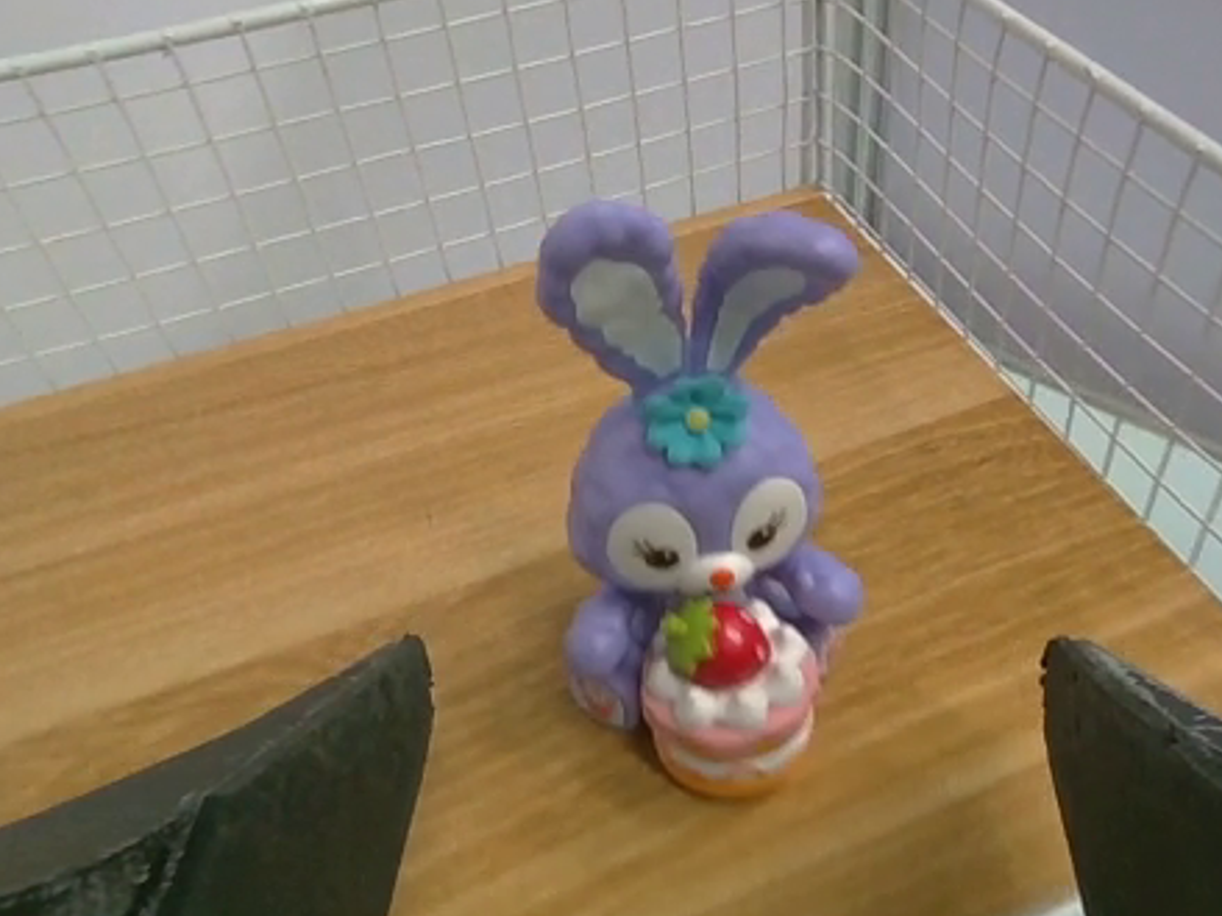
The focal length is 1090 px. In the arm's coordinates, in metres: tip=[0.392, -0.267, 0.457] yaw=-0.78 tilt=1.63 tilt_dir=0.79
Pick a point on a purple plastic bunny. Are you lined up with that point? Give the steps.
Purple plastic bunny: at (694, 499)
Going straight down, the gripper lands at: (733, 696)
Gap right in the picture ≈ -0.004 m
Gap up in the picture ≈ 0.014 m
Picture right, in the arm's axes = (cos(yaw), sin(yaw)) = (cos(-0.78), sin(-0.78)) = (0.711, -0.703)
Picture up, in the arm's axes = (-sin(yaw), cos(yaw)) = (0.703, 0.711)
Move = gap right × picture right + gap up × picture up = -0.004 × (0.711, -0.703) + 0.014 × (0.703, 0.711) = (0.007, 0.013) m
Target = tip + move = (0.392, -0.267) + (0.007, 0.013) = (0.399, -0.254) m
Length of the move = √(0.007² + 0.013²) = 0.015 m
Lined up (within 0.02 m)? 0.015 < 0.02, so yes
